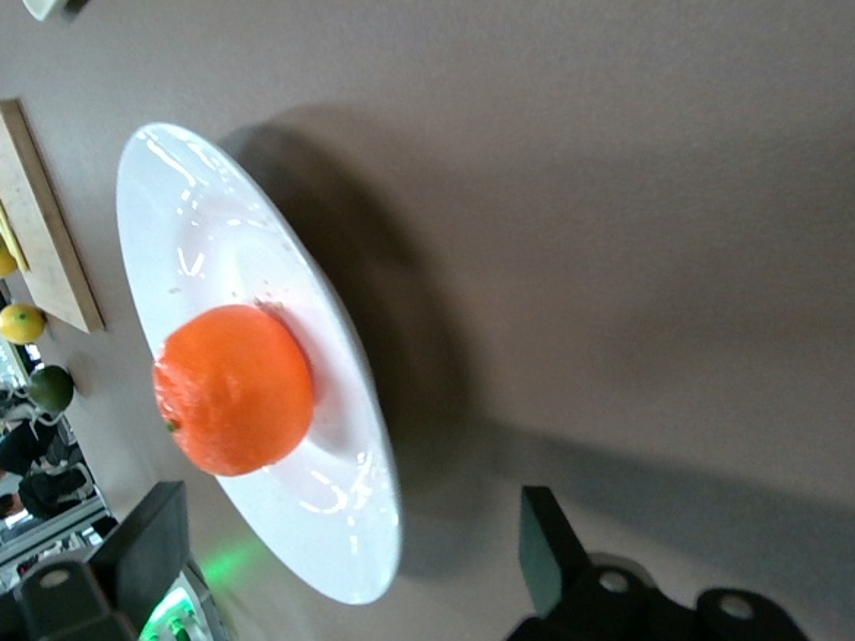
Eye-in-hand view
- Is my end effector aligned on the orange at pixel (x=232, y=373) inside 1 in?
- No
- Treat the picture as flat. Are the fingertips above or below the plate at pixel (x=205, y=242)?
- The fingertips appear below the plate at pixel (x=205, y=242) in the picture.
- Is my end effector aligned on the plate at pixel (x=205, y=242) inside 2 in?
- No
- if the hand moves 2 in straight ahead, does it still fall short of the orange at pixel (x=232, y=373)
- Yes
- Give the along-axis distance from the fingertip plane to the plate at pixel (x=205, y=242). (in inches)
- Roughly 4.7 in ahead of the tips.
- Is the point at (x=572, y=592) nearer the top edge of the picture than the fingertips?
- No.
